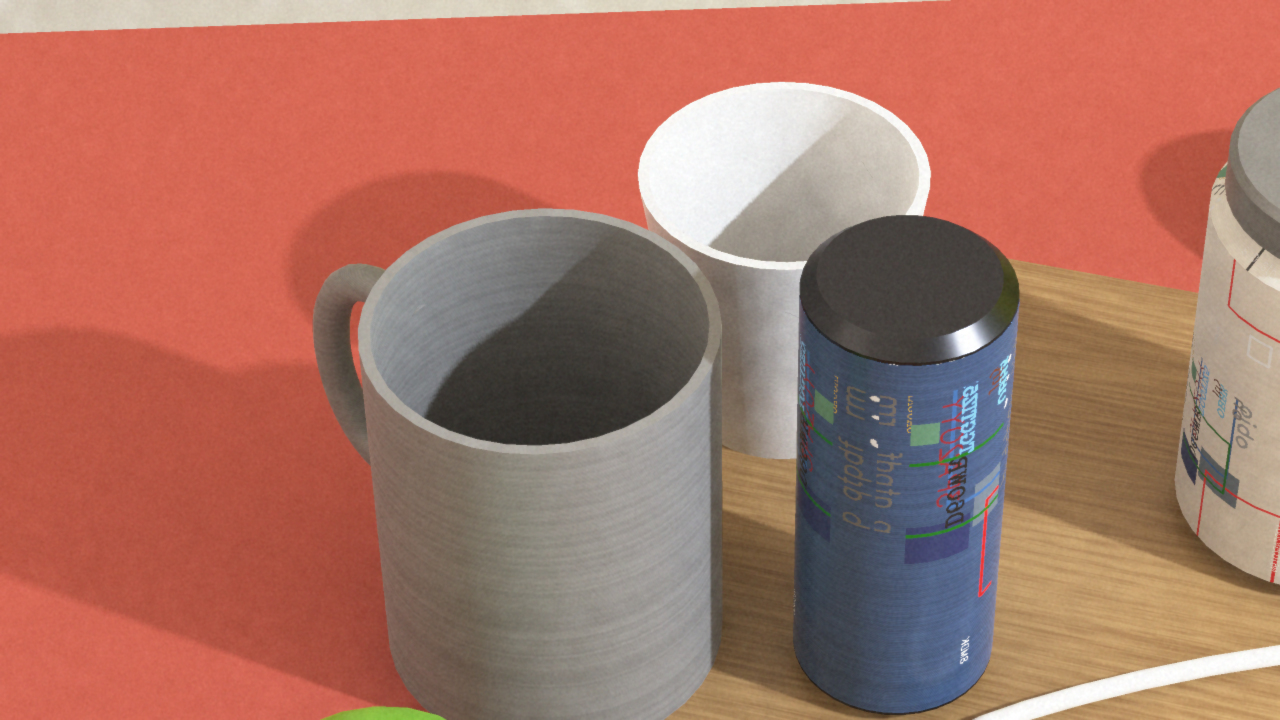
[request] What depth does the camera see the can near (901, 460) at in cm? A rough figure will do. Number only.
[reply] 81
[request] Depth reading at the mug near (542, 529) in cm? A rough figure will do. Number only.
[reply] 81
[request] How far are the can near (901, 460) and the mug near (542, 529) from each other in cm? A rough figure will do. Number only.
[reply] 9
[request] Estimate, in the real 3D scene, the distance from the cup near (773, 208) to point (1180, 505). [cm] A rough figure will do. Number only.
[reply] 14
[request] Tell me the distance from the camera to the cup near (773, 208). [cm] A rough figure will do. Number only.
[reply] 96
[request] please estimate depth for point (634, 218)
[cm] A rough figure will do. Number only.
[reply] 103
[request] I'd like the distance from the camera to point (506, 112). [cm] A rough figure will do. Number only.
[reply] 107
